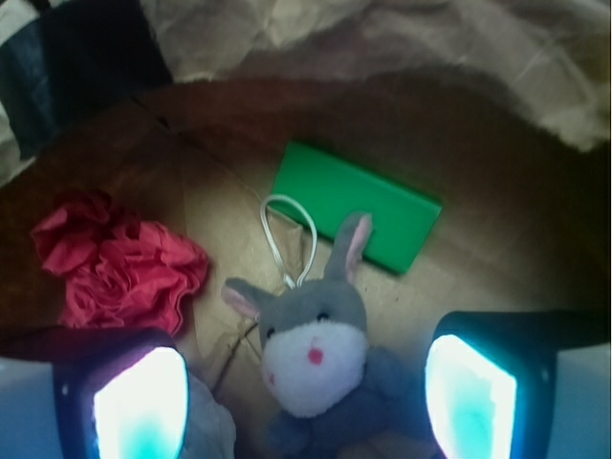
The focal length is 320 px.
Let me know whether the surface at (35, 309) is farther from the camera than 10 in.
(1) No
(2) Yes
(1)
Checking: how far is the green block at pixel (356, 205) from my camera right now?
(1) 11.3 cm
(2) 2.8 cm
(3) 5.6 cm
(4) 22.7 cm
(1)
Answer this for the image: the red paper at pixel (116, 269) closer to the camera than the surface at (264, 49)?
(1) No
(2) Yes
(1)
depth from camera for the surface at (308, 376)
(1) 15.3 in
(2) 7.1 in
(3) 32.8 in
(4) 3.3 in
(4)
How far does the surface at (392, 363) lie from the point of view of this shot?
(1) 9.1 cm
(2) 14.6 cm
(1)
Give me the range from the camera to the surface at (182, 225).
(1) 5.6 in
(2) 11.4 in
(1)
